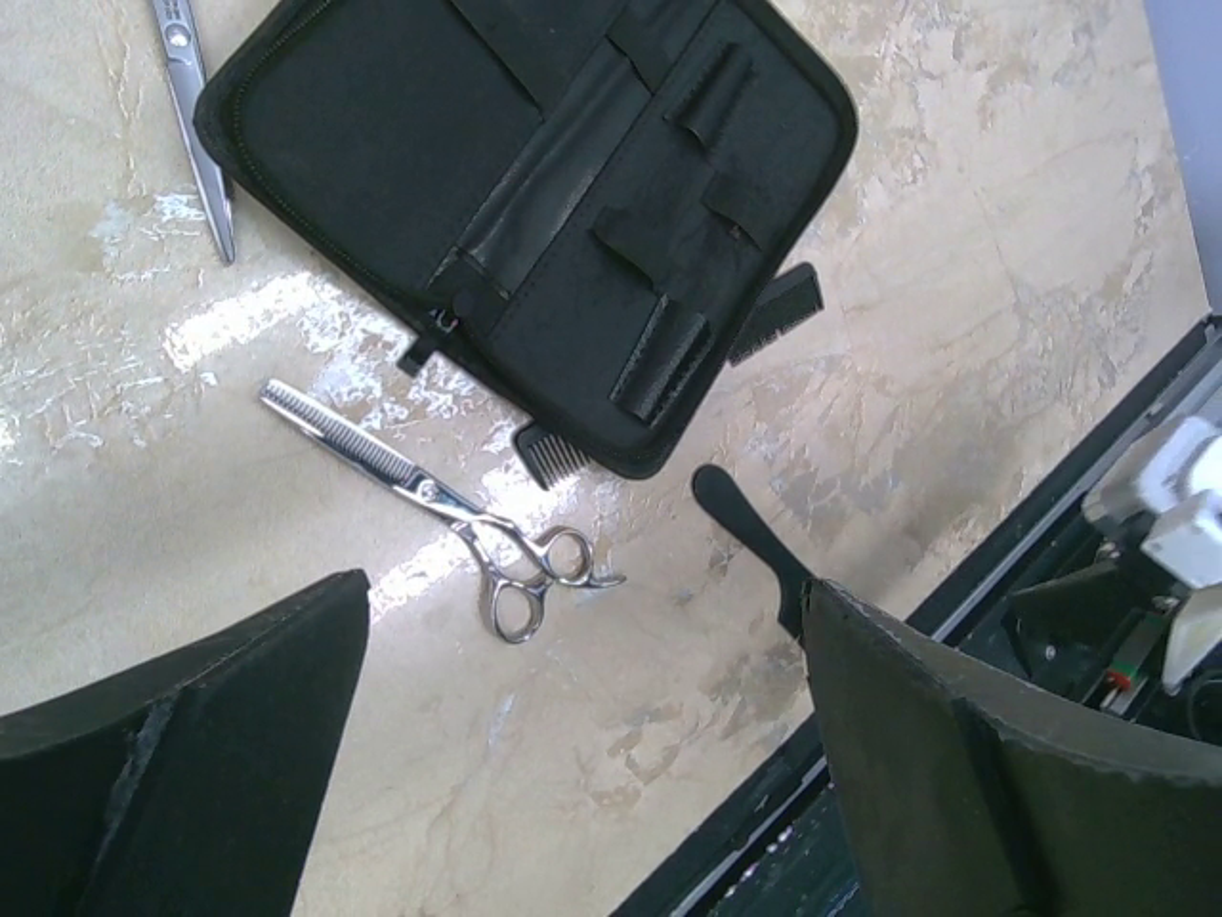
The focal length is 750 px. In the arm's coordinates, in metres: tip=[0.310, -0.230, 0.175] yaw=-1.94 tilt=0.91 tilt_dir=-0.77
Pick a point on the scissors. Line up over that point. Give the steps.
Scissors: pixel (371, 457)
Going straight down, the gripper lands at: (409, 516)
Offset right in the picture ~ -0.015 m
Offset up in the picture ~ 0.023 m
Picture right, in the arm's axes = (cos(yaw), sin(yaw)) = (cos(-1.94), sin(-1.94)) = (-0.361, -0.933)
Picture up, in the arm's axes = (-sin(yaw), cos(yaw)) = (0.933, -0.361)
Move = offset right * picture right + offset up * picture up = -0.015 * (-0.361, -0.933) + 0.023 * (0.933, -0.361) = (0.027, 0.006) m
Goal = tip + move = (0.310, -0.230) + (0.027, 0.006) = (0.337, -0.224) m
Distance to move = sqrt(0.027**2 + 0.006**2) = 0.028 m
Already lined up (within 0.02 m)? 0.028 >= 0.02, so no
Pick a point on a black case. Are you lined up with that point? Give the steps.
Black case: pixel (569, 186)
Going straight down, the gripper lands at: (409, 516)
Offset right in the picture ~ 0.061 m
Offset up in the picture ~ 0.134 m
Picture right, in the arm's axes = (cos(yaw), sin(yaw)) = (cos(-1.94), sin(-1.94)) = (-0.361, -0.933)
Picture up, in the arm's axes = (-sin(yaw), cos(yaw)) = (0.933, -0.361)
Move = offset right * picture right + offset up * picture up = 0.061 * (-0.361, -0.933) + 0.134 * (0.933, -0.361) = (0.103, -0.105) m
Goal = tip + move = (0.310, -0.230) + (0.103, -0.105) = (0.413, -0.335) m
Distance to move = sqrt(0.103**2 + (-0.105)**2) = 0.147 m
Lined up (within 0.02 m)? 0.147 >= 0.02, so no
